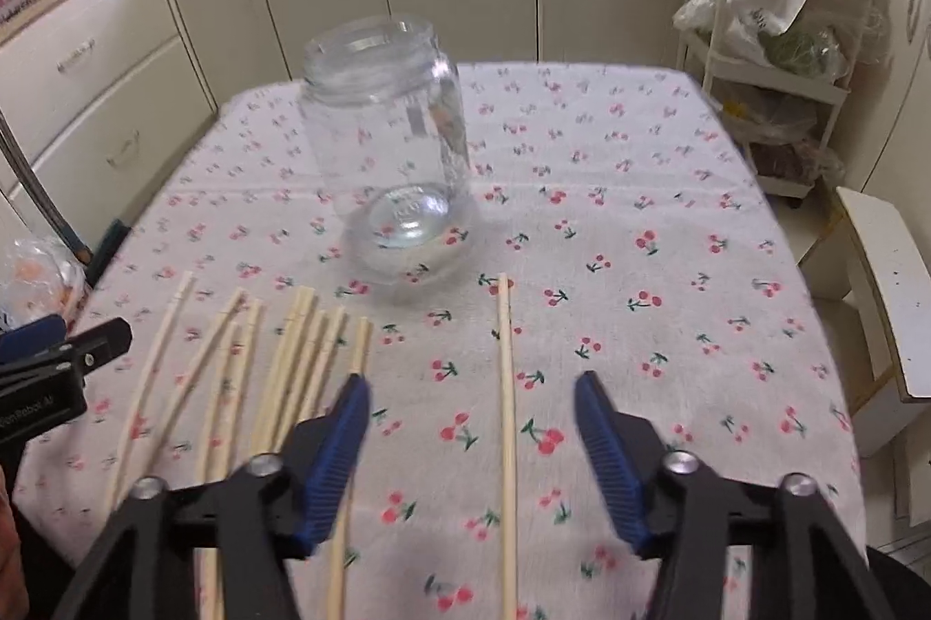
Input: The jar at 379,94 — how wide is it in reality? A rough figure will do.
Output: approx. 8 cm
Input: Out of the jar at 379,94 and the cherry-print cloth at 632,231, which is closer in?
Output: the jar
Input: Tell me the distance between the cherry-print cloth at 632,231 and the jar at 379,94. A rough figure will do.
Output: approx. 16 cm
